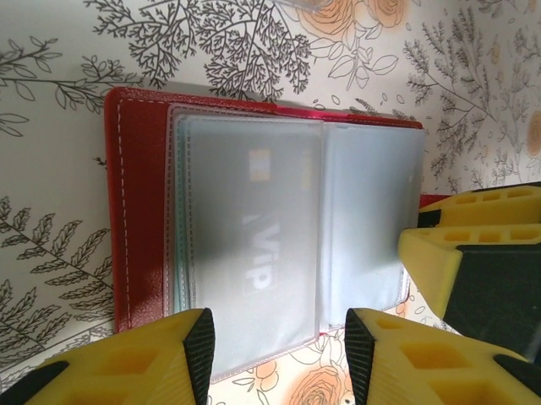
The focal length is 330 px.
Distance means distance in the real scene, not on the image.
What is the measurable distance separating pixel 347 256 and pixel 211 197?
0.245ft

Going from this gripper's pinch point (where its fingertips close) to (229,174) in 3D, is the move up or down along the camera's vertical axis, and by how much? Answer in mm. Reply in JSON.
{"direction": "up", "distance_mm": 44}

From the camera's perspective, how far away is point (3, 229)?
8.6 centimetres

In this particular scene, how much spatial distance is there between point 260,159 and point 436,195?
5.27 inches

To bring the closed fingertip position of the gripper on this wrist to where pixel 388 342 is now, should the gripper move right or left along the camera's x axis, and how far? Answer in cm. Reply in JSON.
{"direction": "right", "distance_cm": 2.3}

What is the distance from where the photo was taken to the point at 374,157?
152 millimetres

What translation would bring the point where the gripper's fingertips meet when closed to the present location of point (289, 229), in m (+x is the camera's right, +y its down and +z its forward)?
(0.004, -0.024, 0.035)

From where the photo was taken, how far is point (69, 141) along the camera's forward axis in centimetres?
9.1

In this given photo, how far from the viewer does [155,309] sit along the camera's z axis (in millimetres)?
106

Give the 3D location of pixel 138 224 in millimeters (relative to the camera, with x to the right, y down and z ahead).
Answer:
(-41, 7, 100)

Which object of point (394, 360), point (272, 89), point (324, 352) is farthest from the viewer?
point (324, 352)

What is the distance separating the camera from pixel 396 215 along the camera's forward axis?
168 mm

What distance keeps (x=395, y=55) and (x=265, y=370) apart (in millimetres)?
164

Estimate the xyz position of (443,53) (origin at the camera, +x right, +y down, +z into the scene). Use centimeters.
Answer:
(9.9, -8.7, 19.0)

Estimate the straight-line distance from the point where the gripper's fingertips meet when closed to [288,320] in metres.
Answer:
0.04

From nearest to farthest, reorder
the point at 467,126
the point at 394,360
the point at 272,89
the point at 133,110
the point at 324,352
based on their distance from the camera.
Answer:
the point at 394,360 → the point at 133,110 → the point at 272,89 → the point at 324,352 → the point at 467,126

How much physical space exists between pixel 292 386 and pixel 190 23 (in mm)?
157

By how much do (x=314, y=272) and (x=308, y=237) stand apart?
1.7 cm

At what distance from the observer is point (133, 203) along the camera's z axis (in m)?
0.10

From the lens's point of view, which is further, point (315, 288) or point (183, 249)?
point (315, 288)

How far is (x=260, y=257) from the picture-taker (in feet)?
0.40

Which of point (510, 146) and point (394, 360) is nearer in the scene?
point (394, 360)

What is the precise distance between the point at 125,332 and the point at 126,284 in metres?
0.03

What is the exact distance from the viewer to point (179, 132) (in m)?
0.10

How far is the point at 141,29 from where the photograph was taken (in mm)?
98

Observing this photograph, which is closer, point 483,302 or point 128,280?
point 128,280

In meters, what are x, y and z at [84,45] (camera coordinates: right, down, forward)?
(-0.053, -0.044, 0.090)
